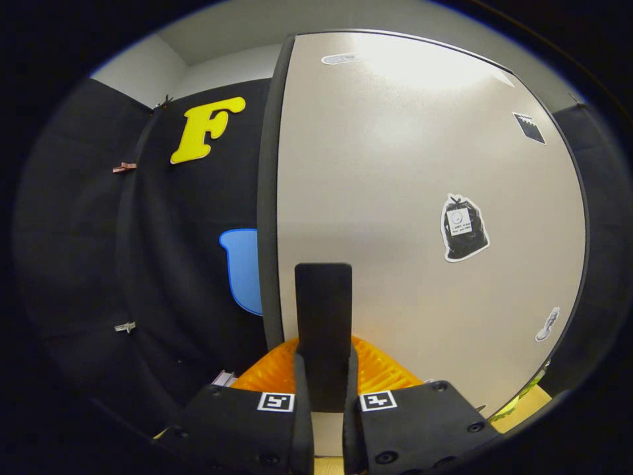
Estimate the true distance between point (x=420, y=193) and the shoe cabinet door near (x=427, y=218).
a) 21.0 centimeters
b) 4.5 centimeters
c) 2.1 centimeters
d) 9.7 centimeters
c)
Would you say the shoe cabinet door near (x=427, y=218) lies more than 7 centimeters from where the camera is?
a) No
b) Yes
b)
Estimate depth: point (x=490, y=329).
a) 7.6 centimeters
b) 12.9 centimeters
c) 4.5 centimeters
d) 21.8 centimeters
b)
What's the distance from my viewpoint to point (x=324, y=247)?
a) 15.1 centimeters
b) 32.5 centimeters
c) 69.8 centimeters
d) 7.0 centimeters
a)
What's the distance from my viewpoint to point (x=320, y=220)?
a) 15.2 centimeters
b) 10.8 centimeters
a)
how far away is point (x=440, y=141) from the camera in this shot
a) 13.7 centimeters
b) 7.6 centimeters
a)
